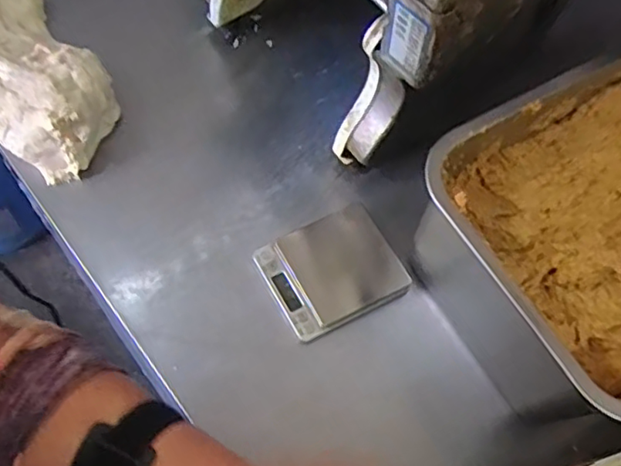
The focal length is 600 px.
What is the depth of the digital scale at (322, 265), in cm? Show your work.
Endpoints: (275, 300), (387, 243)
True size ≈ 12.4 cm
Apparent size = √((387 - 275)² + (300 - 243)²) = 126 px
Depth = focal length × true size / apparent size = 600 × 12.4 / 126 = 59.0 cm
